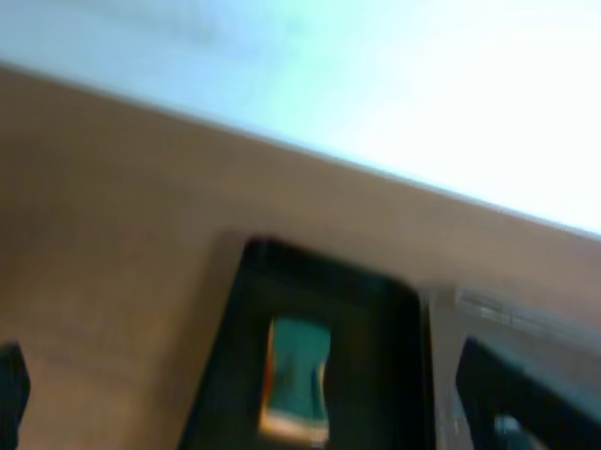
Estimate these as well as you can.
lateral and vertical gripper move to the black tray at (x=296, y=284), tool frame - 5 centimeters right, then 21 centimeters down
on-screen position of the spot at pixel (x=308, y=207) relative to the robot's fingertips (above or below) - Above
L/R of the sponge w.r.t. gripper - Right
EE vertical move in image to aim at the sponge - Down
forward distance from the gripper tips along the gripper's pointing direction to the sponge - 17 centimeters
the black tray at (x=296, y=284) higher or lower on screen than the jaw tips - Higher
